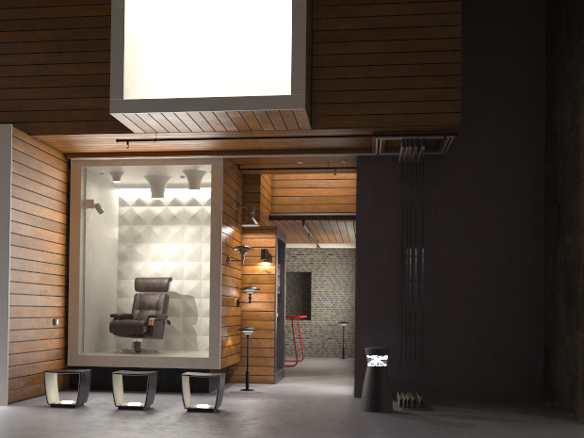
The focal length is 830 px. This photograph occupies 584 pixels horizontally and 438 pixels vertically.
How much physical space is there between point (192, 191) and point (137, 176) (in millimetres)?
1022

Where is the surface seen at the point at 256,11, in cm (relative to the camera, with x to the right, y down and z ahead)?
(-44, -249, 1034)

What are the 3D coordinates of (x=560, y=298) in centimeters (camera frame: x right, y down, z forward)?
(296, 88, 938)

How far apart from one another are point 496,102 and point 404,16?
1930 mm

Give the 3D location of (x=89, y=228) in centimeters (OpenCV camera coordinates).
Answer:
(-272, 12, 1108)

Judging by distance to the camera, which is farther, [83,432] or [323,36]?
[323,36]

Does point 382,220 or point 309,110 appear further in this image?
point 382,220

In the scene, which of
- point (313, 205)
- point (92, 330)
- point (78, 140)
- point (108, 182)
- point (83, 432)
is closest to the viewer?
point (83, 432)

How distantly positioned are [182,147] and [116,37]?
198 centimetres

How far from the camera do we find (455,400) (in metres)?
10.2

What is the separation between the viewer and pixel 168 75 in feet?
33.9

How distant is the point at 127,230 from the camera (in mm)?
12399

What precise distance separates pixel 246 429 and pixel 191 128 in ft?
11.6

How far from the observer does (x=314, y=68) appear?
9385 mm

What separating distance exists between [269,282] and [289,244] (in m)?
6.24

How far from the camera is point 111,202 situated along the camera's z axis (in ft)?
39.7

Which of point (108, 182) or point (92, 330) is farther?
point (108, 182)

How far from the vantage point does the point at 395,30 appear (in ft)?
30.7

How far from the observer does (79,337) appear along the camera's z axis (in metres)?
10.6

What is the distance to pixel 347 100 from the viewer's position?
30.6 feet

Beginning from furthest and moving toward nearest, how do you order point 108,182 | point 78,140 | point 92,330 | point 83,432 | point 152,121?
point 108,182
point 92,330
point 78,140
point 152,121
point 83,432

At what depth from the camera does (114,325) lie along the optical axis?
442 inches

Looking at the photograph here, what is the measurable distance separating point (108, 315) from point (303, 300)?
9.47 metres
